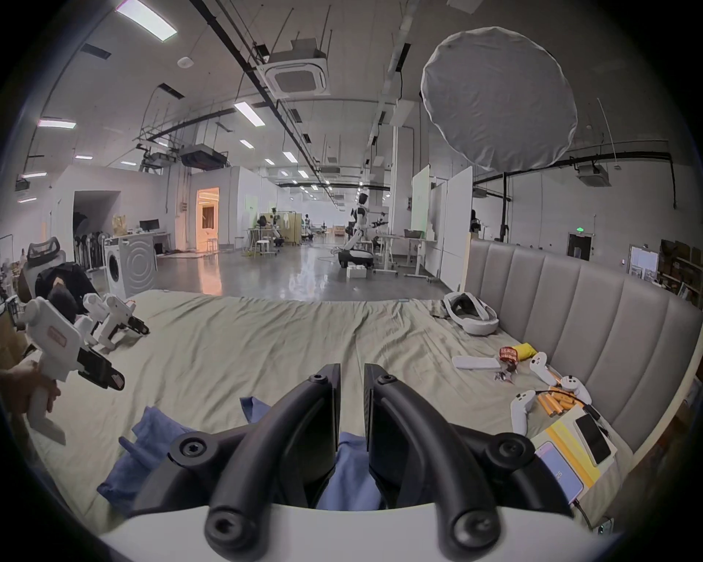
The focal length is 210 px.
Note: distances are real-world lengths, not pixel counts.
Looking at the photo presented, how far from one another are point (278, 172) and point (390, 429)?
831.2 cm

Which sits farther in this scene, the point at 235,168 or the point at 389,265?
the point at 235,168

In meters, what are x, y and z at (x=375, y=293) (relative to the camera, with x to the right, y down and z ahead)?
(0.326, 0.167, 2.766)

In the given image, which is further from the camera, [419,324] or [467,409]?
[419,324]

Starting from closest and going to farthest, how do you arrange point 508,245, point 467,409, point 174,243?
point 467,409 → point 508,245 → point 174,243

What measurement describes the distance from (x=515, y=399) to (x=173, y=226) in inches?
322.90

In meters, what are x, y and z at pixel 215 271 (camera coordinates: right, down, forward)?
(-2.802, -0.210, 3.709)

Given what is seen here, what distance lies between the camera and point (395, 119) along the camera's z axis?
3.745 m

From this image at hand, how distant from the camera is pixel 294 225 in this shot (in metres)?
6.604

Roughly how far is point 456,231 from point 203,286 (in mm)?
3994

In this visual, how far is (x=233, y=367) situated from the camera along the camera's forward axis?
0.458 meters

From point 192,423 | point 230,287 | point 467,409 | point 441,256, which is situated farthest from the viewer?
point 441,256

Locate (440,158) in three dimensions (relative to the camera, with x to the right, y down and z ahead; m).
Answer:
(2.873, -3.962, 5.567)

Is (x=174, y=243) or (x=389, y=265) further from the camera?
(x=174, y=243)

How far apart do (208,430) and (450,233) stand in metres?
3.379

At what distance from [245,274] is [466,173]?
12.995ft

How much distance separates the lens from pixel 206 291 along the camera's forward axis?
2.598 meters

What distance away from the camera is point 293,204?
6.804 m

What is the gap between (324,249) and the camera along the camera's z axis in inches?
244.39

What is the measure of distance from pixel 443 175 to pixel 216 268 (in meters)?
6.955

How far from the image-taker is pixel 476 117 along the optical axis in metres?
0.702

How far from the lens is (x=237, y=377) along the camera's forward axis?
0.424m

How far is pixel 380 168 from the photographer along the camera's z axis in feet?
21.530
